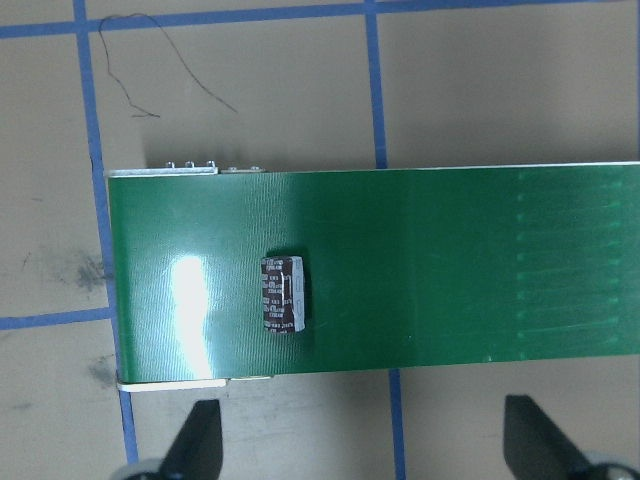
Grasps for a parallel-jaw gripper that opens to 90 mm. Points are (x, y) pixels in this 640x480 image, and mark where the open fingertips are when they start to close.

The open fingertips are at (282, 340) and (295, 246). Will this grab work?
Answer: Yes

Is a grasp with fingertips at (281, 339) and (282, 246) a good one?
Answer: Yes

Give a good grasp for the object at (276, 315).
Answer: [[282, 233], [282, 352]]

